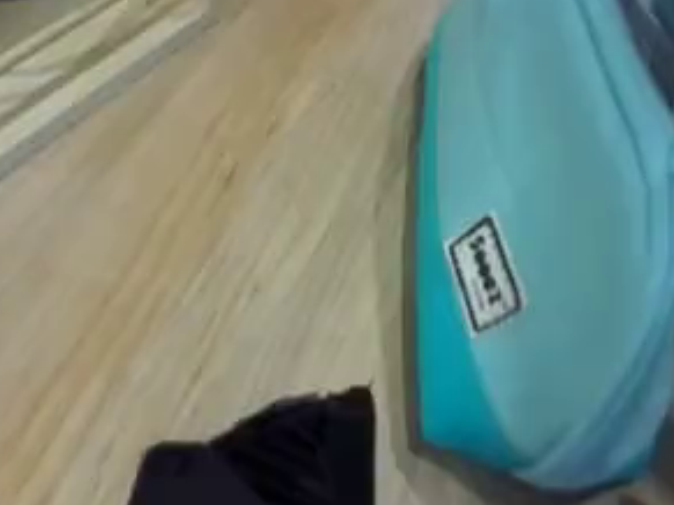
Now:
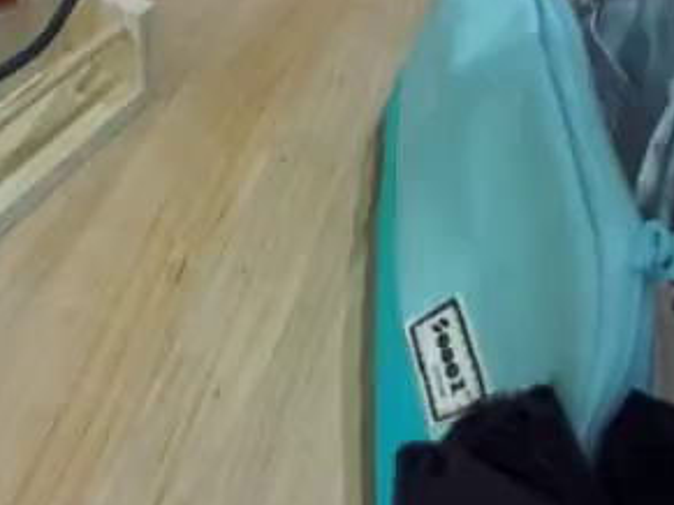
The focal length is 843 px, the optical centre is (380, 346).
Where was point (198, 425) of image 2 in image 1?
[237, 314]
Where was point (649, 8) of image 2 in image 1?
out of view
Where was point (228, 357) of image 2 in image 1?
[269, 258]
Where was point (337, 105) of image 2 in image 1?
[388, 42]
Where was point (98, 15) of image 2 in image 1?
out of view
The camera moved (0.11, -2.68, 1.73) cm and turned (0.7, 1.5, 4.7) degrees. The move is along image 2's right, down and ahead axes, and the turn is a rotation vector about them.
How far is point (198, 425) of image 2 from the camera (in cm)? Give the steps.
Same point in image 1: (237, 314)
Lens distortion: small
Corrected for the turn = (237, 314) rotated by (-0.7, -1.5, -4.7) degrees = (213, 337)
Shift in y = 337 − 425 = -88 px
Pixels from centre = 337 − 346 = -9 px
Depth = (focal length × move down − pixels from centre × move ahead) ÷ shift = (843 × (-2.68) − (-9) × 1.73) ÷ (-88) = (-2259.24 − (-15.57)) ÷ (-88) = -2243.67 ÷ (-88) = 25.5 cm
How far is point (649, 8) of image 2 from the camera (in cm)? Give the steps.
Same point in image 1: out of view, so can't triangulate
Estimated depth ≈ 26.1 cm
